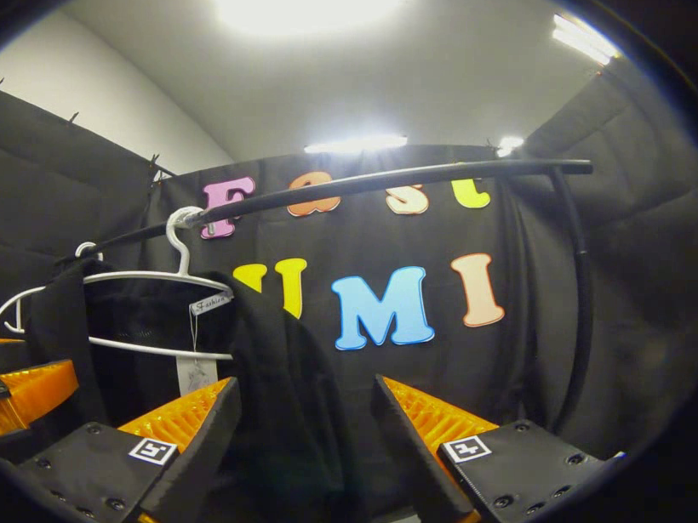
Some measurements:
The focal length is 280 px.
distance from camera to point (184,97) - 1700 mm
proximity winner point (203,175) vs point (313,412) - point (313,412)
depth of point (317,91) - 1989 mm
depth at point (440,129) - 2561 mm
point (407,154) vs point (362,180) farther - point (407,154)
